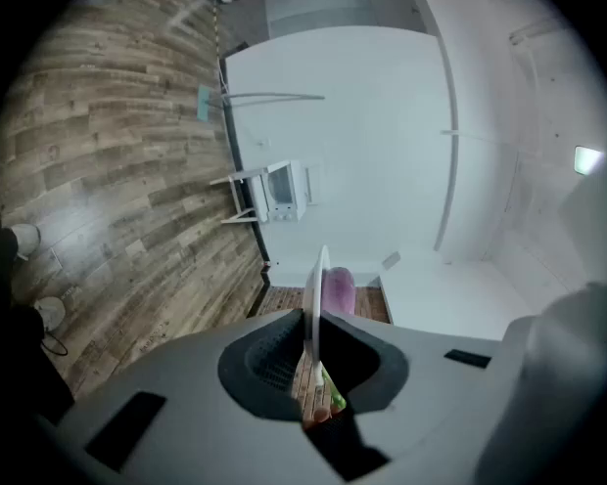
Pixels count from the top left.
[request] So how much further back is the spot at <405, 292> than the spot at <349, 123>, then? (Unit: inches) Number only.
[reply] 9.2
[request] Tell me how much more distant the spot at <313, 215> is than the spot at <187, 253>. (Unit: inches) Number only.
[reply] 22.6
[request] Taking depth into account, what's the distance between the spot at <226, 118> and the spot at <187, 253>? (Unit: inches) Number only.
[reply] 50.3
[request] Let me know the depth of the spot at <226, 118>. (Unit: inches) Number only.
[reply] 42.1
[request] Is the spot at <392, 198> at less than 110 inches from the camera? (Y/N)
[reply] Y
